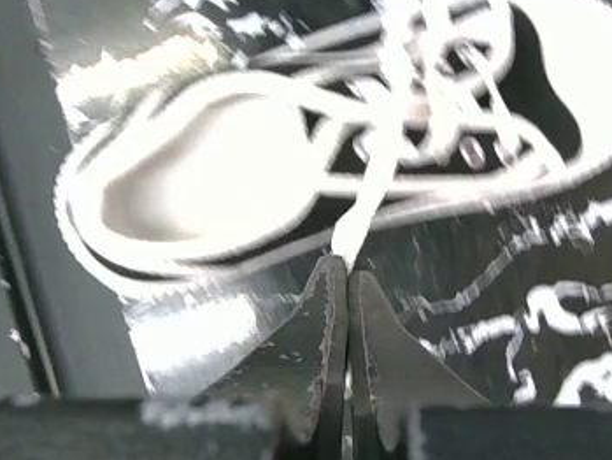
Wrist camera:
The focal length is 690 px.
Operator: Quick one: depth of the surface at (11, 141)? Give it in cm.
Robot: 31.3cm
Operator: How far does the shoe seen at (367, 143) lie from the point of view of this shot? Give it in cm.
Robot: 23.1cm
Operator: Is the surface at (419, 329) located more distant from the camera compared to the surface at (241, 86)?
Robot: Yes
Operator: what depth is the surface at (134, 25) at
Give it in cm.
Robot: 30.6cm
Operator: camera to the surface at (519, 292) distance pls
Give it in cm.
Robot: 30.7cm
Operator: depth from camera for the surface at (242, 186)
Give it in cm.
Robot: 26.9cm
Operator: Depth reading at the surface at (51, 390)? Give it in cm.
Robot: 30.9cm
